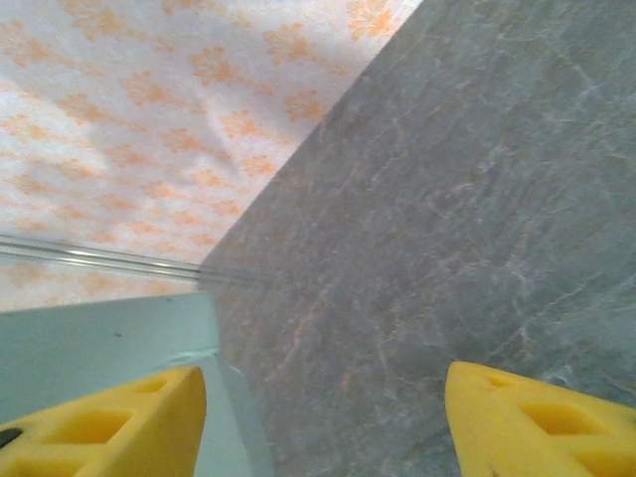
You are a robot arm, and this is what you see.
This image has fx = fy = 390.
**Question:** How far are pixel (63, 176) and pixel (202, 77) from each other?
[A] 67 cm [B] 32 cm [C] 140 cm
**Answer:** B

**Question:** Looking at this photo, is pixel (285, 100) farther from the camera than pixel (45, 304)?
[A] Yes [B] No
**Answer:** B

**Question:** What distance separates pixel (202, 77) from the camera?
[A] 46 cm [B] 12 cm [C] 23 cm
**Answer:** A

**Question:** what depth is pixel (63, 176) at
[A] 61 cm [B] 17 cm [C] 9 cm [D] 33 cm
**Answer:** A

